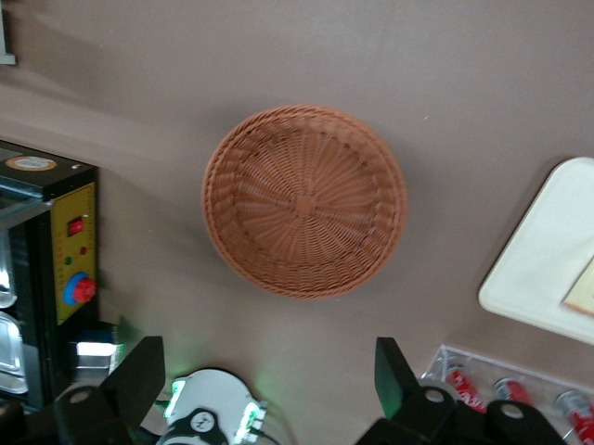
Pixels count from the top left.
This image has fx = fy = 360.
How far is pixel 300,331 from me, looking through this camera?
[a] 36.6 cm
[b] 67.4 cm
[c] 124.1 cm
[b]
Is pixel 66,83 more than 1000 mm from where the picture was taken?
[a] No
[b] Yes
[a]
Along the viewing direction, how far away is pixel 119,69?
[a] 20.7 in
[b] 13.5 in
[a]
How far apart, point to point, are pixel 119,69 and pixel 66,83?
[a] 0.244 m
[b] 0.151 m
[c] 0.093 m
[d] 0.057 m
[c]
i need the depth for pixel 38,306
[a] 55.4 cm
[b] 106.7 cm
[a]
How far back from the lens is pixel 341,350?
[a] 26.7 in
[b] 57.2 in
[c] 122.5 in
[a]
